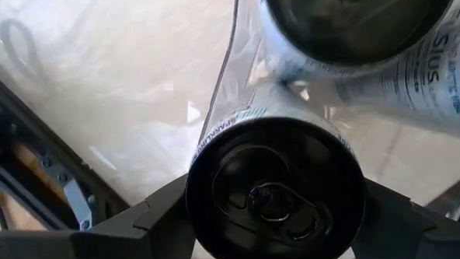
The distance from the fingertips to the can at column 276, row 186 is 27 mm.
